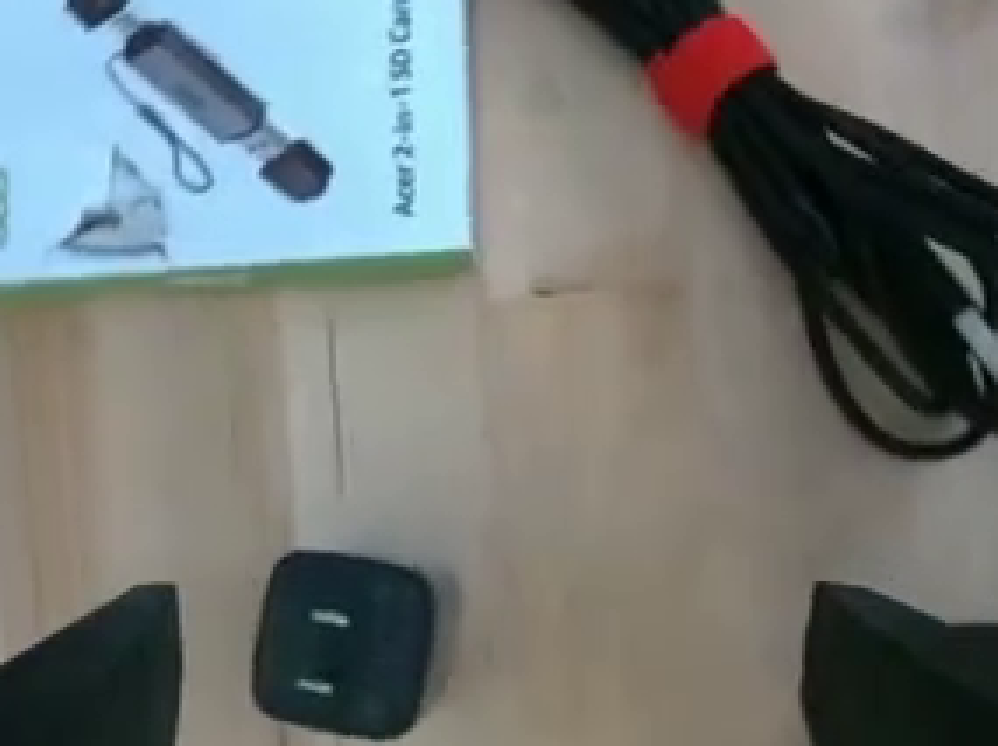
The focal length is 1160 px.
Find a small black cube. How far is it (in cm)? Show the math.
Location: (348, 625)
Opposite edges: (331, 729), (359, 559)
Apparent size = √((359 - 331)² + (729 - 559)²) = 172 px
Real size ≈ 3.1 cm
Distance = focal length · real size / apparent size = 1160 · 3.1 / 172 = 20.9 cm
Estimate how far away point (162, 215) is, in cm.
24.8
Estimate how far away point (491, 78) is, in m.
0.254
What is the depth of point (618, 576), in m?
0.239
